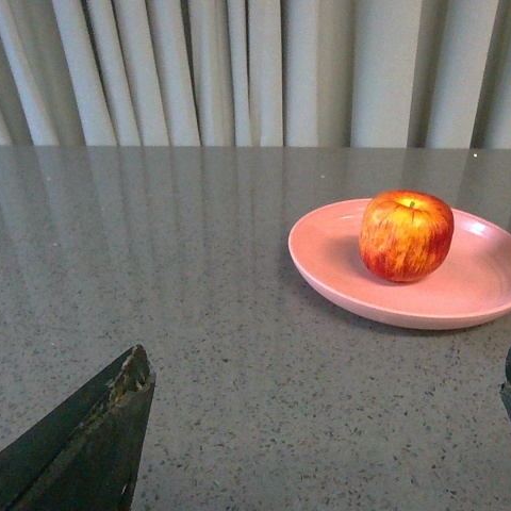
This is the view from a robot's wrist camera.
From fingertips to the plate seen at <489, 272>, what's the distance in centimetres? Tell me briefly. My estimate: 29.8 cm.
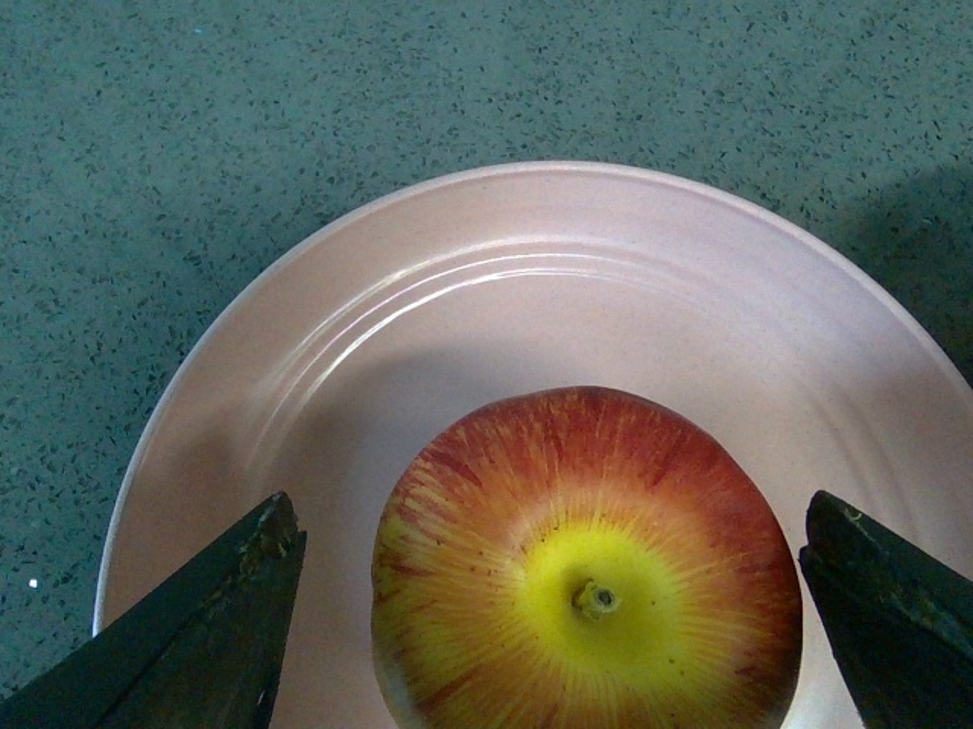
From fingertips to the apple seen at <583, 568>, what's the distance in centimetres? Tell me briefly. My estimate: 1.7 cm.
